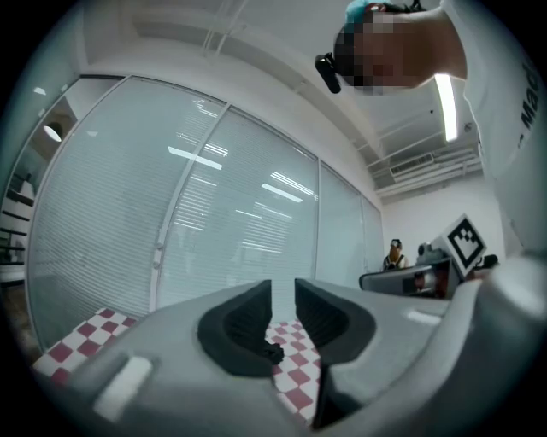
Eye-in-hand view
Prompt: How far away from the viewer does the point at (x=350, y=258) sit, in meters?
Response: About 1.512 meters from the camera.

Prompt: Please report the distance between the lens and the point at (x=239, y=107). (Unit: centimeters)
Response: Its depth is about 100.1 centimeters.

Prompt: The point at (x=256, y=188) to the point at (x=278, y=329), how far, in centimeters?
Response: My estimate is 105.0 centimeters.

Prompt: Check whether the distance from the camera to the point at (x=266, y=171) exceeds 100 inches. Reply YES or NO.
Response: NO

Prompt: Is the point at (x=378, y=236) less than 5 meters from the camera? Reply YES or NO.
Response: YES

